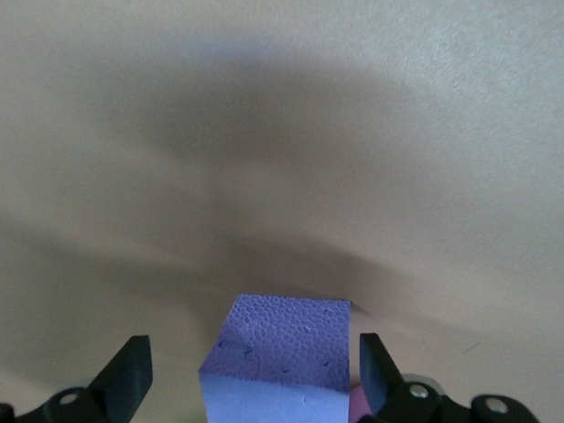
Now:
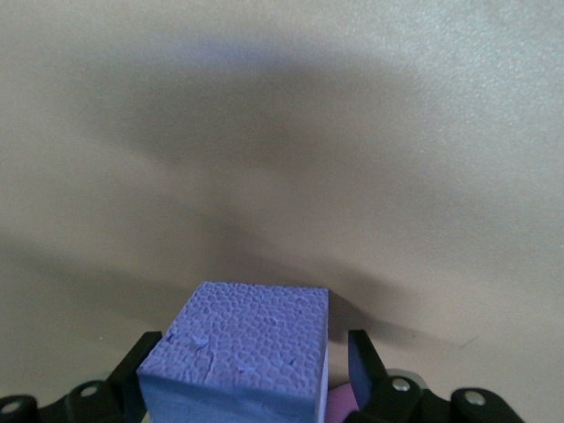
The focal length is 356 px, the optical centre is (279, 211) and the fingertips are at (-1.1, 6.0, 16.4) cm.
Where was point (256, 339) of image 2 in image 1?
[294, 345]
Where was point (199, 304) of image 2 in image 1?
[239, 314]
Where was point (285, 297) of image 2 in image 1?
[313, 308]
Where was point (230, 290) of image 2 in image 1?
[265, 302]
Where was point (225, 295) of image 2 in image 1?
[261, 306]
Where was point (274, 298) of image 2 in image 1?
[304, 309]
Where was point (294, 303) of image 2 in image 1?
[322, 314]
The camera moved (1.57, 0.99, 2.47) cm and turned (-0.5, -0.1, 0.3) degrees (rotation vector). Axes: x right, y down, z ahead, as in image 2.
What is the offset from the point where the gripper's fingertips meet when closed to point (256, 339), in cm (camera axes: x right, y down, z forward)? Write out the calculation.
Same point in image 1: (294, 345)
Lens distortion: small
With the camera's turn undone = (294, 345) rotated by (0.5, 0.1, -0.3) degrees = (295, 341)
Parallax in x = 295 − 256 = 39 px
Pixels from centre = 295 − 279 = 16 px
Depth = (focal length × move right − pixels from centre × move ahead) / parallax = (356 × 1.57 − 16 × 2.47) / 39 = (558.92 − 39.52) / 39 = 519.4 / 39 = 13.3 cm
Right of the camera = (x − centre x) × depth / focal length = (256 − 279) × 13.3 / 356 = -0.9 cm
Down from the camera = (y − centre y) × depth / focal length = (339 − 211) × 13.3 / 356 = 4.8 cm
From the fingertips = (right, down, depth) − fingertips = (-0.9, 4.8, 13.3) − (-1.1, 6.0, 16.4) = (0.2, -1.2, -3.1) cm
Between the fingers? maybe
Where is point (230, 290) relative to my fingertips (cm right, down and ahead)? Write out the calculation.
Same point in image 1: (265, 302)
Lens distortion: small
With the camera's turn undone = (265, 302) rotated by (0.5, 0.1, -0.3) degrees = (266, 299)
Parallax in x = 266 − 230 = 36 px
Pixels from centre = 266 − 279 = -13 px
Depth = (focal length × move right − pixels from centre × move ahead) / parallax = (356 × 1.57 − (-13) × 2.47) / 36 = (558.92 − (-32.11)) / 36 = 591.03 / 36 = 16.4 cm
Right of the camera = (x − centre x) × depth / focal length = (230 − 279) × 16.4 / 356 = -2.3 cm
Down from the camera = (y − centre y) × depth / focal length = (290 − 211) × 16.4 / 356 = 3.6 cm
From the fingertips = (right, down, depth) − fingertips = (-2.3, 3.6, 16.4) − (-1.1, 6.0, 16.4) = (-1.2, -2.4, 0.0) cm
Between the fingers? no
